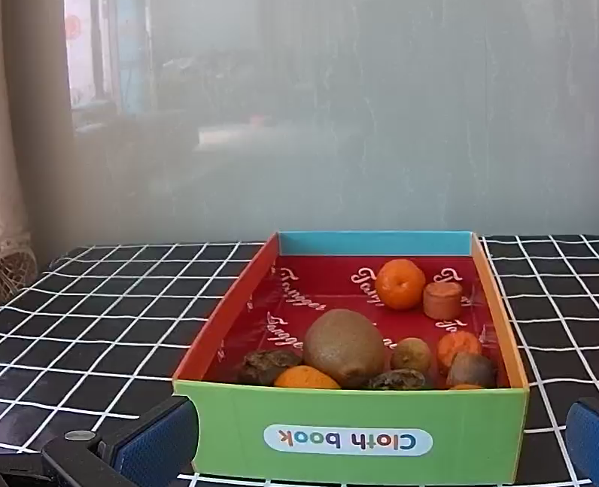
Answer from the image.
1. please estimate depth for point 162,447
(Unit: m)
About 0.11 m.
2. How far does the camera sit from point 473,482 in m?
Roughly 0.25 m from the viewpoint.
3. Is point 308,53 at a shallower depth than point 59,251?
yes
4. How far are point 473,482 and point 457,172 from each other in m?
Roughly 0.45 m.
